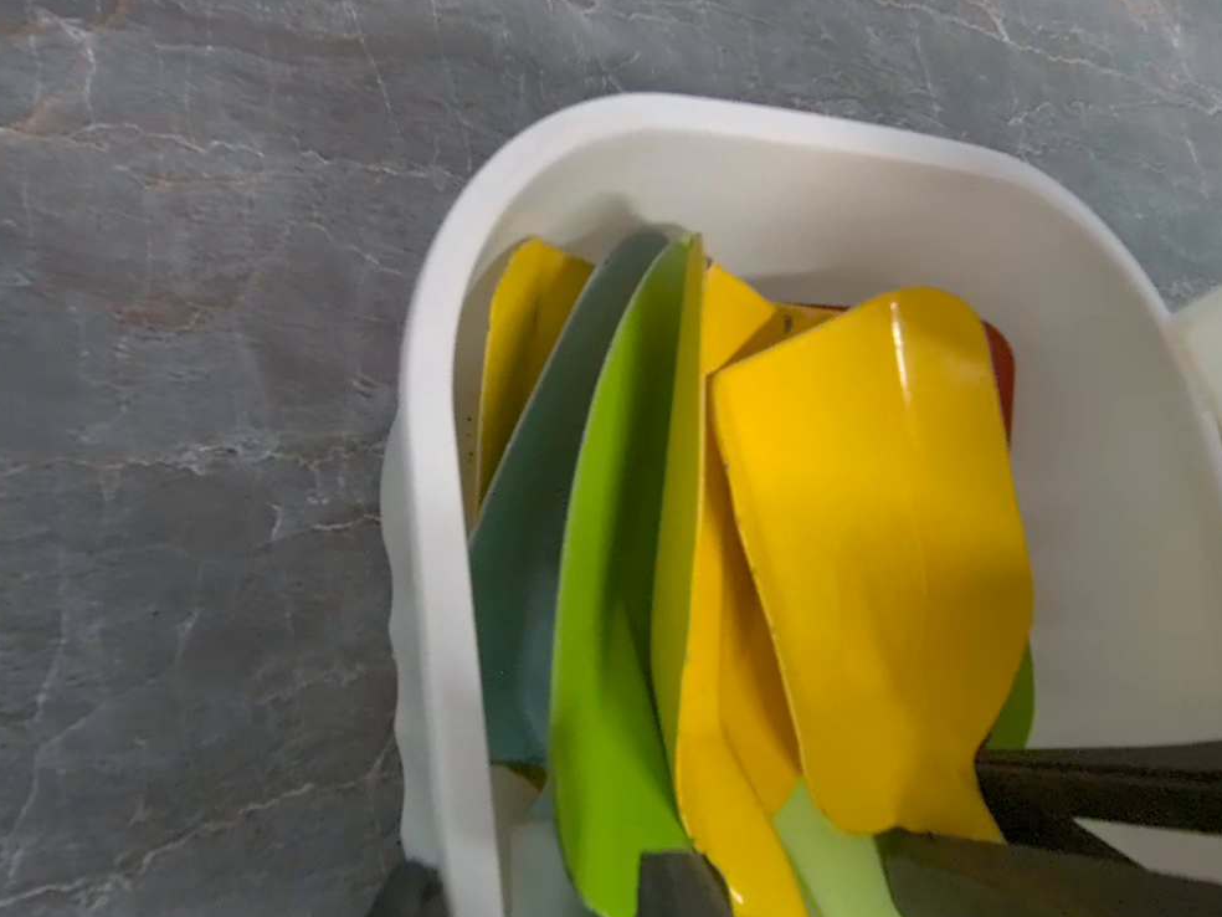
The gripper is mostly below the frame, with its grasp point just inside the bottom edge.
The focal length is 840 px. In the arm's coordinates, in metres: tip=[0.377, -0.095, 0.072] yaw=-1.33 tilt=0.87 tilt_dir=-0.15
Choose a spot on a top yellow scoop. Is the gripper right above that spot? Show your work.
Top yellow scoop: pixel (881, 553)
Spot straight below the gripper: (388, 850)
Error right in the picture ≈ 0.080 m
Error up in the picture ≈ 0.047 m
Picture right, in the arm's axes = (cos(yaw), sin(yaw)) = (cos(-1.33), sin(-1.33)) = (0.238, -0.971)
Picture up, in the arm's axes = (-sin(yaw), cos(yaw)) = (0.971, 0.238)
Move = error right × picture right + error up × picture up = 0.080 × (0.238, -0.971) + 0.047 × (0.971, 0.238) = (0.065, -0.066) m
New position = tip + move = (0.377, -0.095) + (0.065, -0.066) = (0.442, -0.161) m
Distance to move = √(0.065² + (-0.066)²) = 0.093 m
Lined up (within 0.02 m)? 0.093 ≥ 0.02, so no
